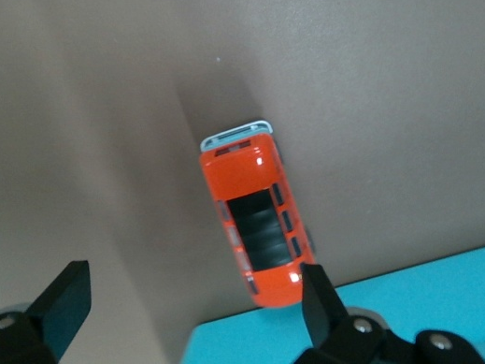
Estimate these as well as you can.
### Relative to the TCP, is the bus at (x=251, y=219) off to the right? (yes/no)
yes

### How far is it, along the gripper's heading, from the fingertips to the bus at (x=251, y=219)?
5.4 centimeters.

